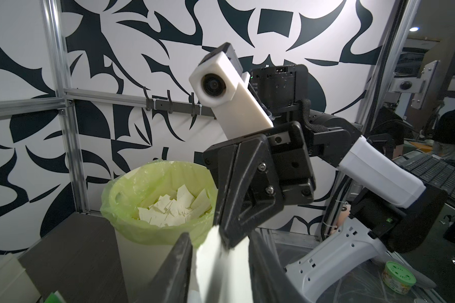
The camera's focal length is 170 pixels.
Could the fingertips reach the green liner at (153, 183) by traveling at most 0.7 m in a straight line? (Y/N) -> Y
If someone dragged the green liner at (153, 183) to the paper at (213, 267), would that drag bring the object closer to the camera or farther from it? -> closer
